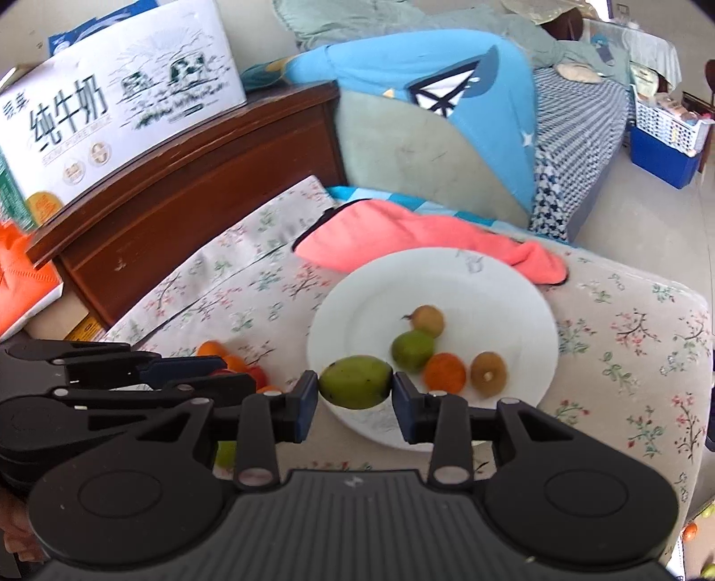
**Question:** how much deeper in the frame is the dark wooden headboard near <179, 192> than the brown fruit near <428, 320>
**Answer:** It's 0.111 meters deeper.

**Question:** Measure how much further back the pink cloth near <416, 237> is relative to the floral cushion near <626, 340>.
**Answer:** By about 0.129 meters.

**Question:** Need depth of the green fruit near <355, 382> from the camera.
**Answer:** About 0.136 meters.

